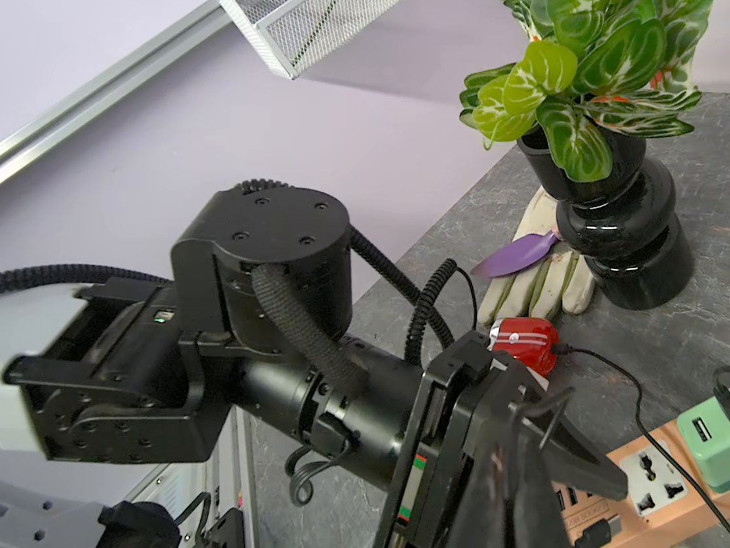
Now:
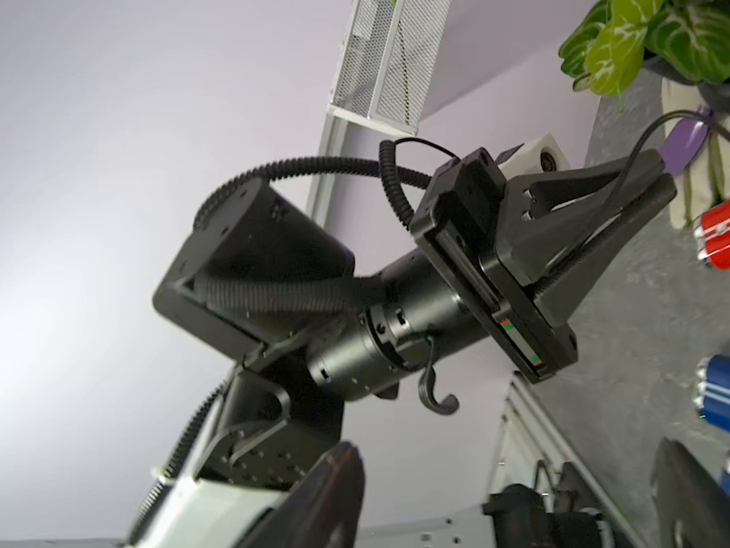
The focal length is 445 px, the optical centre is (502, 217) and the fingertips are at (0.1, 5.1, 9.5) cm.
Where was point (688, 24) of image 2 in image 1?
[575, 125]
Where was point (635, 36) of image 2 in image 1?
[531, 92]
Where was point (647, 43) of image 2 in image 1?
[537, 115]
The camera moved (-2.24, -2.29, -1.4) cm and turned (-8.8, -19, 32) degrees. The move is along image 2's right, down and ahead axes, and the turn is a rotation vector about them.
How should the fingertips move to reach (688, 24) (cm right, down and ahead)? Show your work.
Same point in image 1: (575, 125)
Lens distortion: small, but non-square pixels can throw off triangulation
Depth ≈ 21.8 cm
Right of the camera ≈ 9.1 cm
Down from the camera ≈ -8.8 cm
Offset = (right, down, depth) - fingertips = (9.1, -8.8, 21.8) - (0.1, 5.1, 9.5) = (9.0, -13.9, 12.3) cm
Between the fingers? no
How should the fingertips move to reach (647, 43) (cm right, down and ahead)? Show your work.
Same point in image 1: (537, 115)
Lens distortion: small, but non-square pixels can throw off triangulation
Depth ≈ 21.9 cm
Right of the camera ≈ 7.1 cm
Down from the camera ≈ -7.9 cm
Offset = (right, down, depth) - fingertips = (7.1, -7.9, 21.9) - (0.1, 5.1, 9.5) = (7.0, -13.0, 12.4) cm
Between the fingers? no
